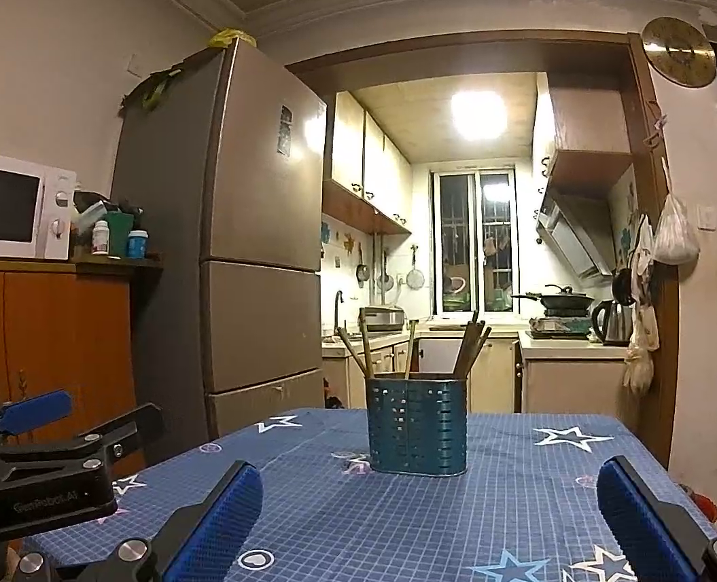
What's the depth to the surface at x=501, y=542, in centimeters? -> 34.0 cm
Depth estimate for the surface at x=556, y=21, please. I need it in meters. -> 1.379 m
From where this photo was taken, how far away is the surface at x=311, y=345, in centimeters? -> 147.4 cm
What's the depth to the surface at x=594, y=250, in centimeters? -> 207.3 cm
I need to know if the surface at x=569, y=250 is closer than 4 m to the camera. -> yes
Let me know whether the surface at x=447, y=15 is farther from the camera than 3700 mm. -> no
